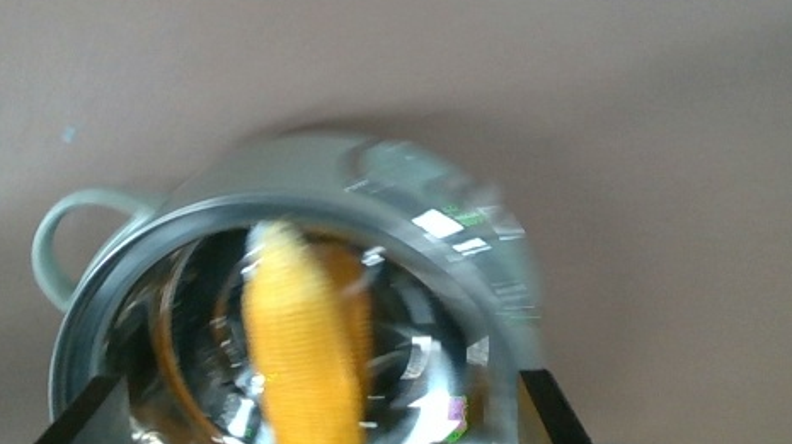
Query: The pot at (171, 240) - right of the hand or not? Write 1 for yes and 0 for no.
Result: 0
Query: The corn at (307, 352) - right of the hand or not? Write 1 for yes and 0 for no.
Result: 0
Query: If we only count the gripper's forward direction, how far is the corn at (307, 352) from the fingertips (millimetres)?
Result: The along-axis distance from the fingertips to the corn at (307, 352) works out to 153mm.
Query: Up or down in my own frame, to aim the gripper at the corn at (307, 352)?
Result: In gripper coordinates, the vertical direction toward the corn at (307, 352) is down.
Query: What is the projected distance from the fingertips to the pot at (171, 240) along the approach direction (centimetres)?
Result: The axial distance from the jaws to the pot at (171, 240) is 14cm.
